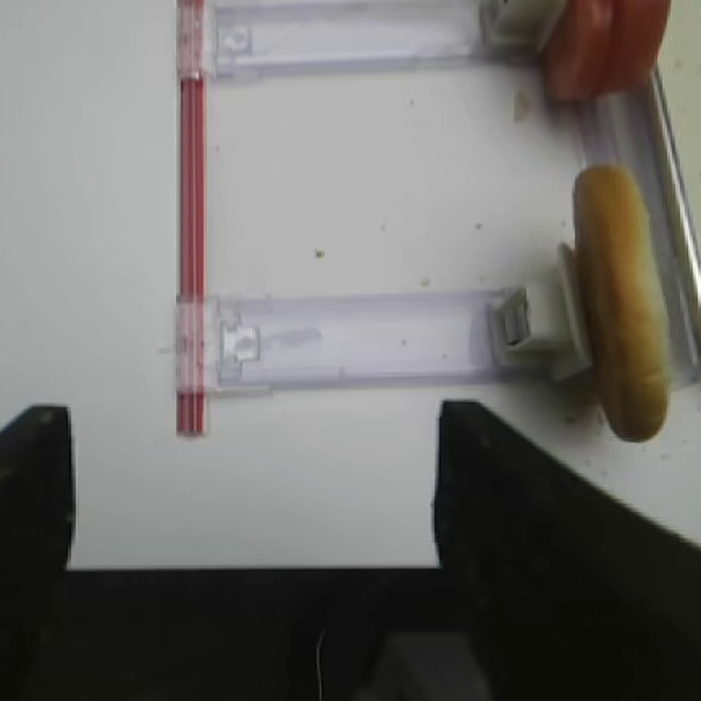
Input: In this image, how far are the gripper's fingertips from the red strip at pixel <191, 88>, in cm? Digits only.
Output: 25.0
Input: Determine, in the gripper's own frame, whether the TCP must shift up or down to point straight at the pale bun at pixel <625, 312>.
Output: down
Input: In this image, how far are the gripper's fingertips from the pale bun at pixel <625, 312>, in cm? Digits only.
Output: 14.5
